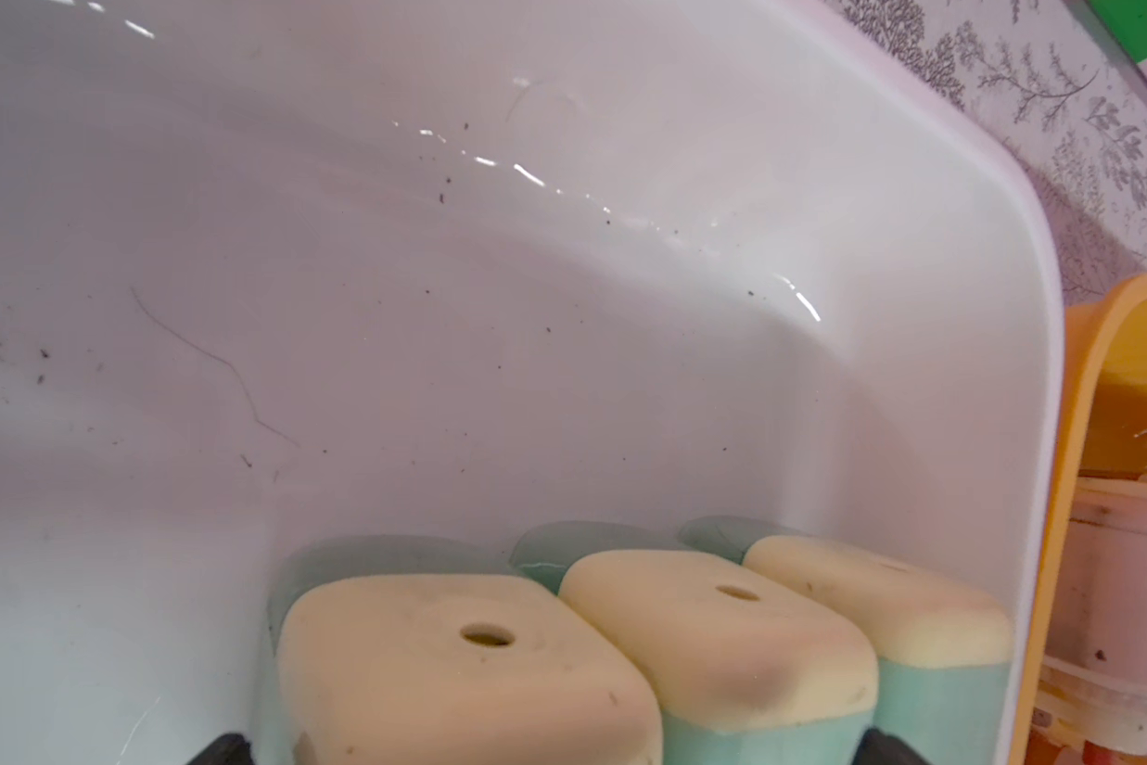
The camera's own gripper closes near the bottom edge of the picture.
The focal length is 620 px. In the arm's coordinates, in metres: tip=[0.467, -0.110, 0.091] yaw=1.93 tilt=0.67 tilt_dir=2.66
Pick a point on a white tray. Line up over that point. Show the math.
White tray: pixel (90, 68)
Going straight down, the gripper lands at: (564, 753)
Offset right in the image: about -0.063 m
Offset up in the image: about 0.110 m
Image right, in the arm's axes = (cos(yaw), sin(yaw)) = (cos(1.93), sin(1.93)) = (-0.352, 0.936)
Image up, in the arm's axes = (-sin(yaw), cos(yaw)) = (-0.936, -0.352)
Move = offset right * image right + offset up * image up = -0.063 * (-0.352, 0.936) + 0.110 * (-0.936, -0.352) = (-0.081, -0.098) m
Target = tip + move = (0.467, -0.110) + (-0.081, -0.098) = (0.386, -0.208) m
Length of the move = sqrt((-0.081)^2 + (-0.098)^2) = 0.127 m
Lined up to begin with (within 0.02 m)? 0.127 >= 0.02, so no
